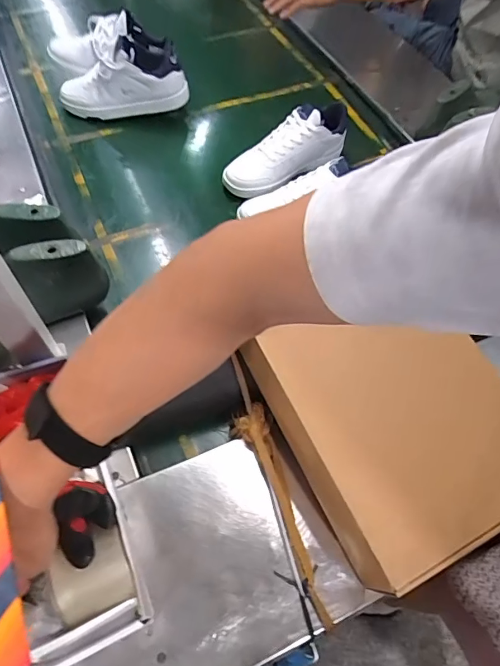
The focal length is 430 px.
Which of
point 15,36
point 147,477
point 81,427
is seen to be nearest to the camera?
point 81,427

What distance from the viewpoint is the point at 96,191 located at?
84.8 centimetres

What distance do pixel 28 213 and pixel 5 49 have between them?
0.711m

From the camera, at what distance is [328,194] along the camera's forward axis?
0.765ft

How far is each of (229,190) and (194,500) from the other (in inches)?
23.89

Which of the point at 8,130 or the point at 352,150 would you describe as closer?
the point at 8,130

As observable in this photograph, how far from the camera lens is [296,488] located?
55.0 centimetres

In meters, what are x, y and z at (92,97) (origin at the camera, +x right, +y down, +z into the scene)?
(-0.326, -0.484, 0.908)

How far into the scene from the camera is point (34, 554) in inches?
12.23

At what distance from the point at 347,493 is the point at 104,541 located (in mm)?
252

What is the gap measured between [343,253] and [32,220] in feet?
1.810

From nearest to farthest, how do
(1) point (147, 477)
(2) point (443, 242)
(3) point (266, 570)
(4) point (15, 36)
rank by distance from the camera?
(2) point (443, 242)
(3) point (266, 570)
(1) point (147, 477)
(4) point (15, 36)

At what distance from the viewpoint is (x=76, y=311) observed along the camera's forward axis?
66.1 cm

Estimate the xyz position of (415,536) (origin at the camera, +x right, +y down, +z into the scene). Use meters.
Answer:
(0.171, 0.212, 0.440)

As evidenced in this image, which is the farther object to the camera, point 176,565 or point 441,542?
point 176,565

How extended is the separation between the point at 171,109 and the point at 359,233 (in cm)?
88.6

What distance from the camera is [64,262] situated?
0.592m

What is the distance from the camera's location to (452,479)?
0.483 metres

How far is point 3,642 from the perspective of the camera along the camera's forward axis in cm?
22.6

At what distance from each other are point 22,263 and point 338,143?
63.7 cm

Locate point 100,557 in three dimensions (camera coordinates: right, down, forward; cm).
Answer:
(-14.3, 21.6, 39.8)

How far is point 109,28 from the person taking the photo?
911 mm

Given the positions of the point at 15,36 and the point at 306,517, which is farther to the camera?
the point at 15,36
